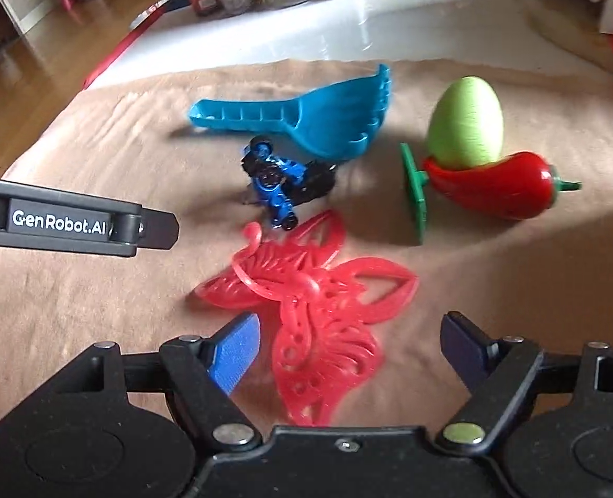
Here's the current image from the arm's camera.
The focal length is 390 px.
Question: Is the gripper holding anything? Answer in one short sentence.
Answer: No, the gripper's jaws are open and not holding anything.

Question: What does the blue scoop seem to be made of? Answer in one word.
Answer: Plastic

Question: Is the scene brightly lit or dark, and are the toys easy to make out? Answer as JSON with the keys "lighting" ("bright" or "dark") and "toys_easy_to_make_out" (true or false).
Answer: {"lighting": "bright", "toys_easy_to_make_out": true}

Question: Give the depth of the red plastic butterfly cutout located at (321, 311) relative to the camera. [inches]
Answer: 8.4 inches, roughly.

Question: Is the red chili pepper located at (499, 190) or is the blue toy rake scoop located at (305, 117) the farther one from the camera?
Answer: The blue toy rake scoop is more distant.

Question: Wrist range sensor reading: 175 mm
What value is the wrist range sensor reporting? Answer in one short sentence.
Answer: The wrist range sensor is reporting 175 mm.

